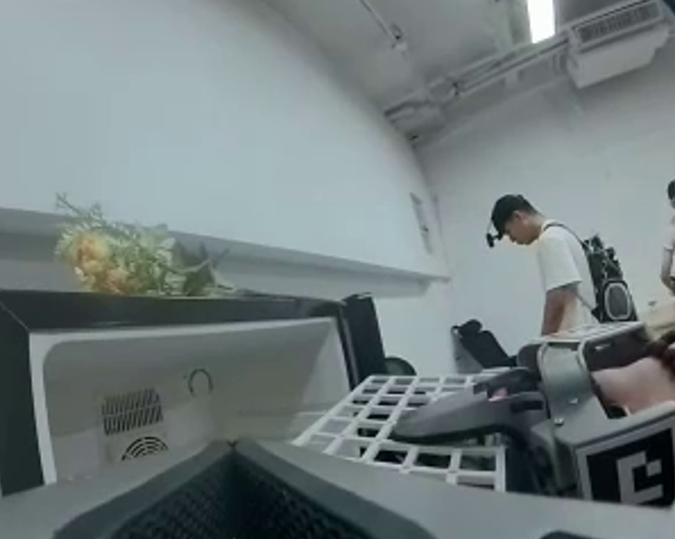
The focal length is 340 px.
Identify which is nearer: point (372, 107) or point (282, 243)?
point (282, 243)

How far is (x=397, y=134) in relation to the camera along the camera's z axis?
3.329 metres

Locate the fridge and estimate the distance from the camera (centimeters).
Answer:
(173,372), 42.7 centimeters

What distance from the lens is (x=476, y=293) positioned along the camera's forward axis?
3376mm

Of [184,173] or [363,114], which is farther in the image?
[363,114]

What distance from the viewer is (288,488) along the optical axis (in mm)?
73

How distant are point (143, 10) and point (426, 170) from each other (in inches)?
126.86

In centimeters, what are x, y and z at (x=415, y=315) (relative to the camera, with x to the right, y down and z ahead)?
(57.4, 33.5, 256.2)

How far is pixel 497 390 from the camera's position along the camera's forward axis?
0.766ft

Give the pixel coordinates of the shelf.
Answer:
(365,413)

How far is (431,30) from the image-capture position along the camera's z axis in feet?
8.199

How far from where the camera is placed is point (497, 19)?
8.205ft

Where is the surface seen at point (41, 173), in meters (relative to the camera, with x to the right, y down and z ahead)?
(-0.600, -0.212, 0.522)

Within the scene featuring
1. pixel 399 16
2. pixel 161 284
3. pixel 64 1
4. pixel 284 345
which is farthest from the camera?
pixel 399 16

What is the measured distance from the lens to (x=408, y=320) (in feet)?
7.989

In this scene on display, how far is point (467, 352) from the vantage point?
10.095 ft

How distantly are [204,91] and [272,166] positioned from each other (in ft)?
1.254

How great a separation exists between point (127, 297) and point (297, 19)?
2.435m

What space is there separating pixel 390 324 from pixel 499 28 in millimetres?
2636
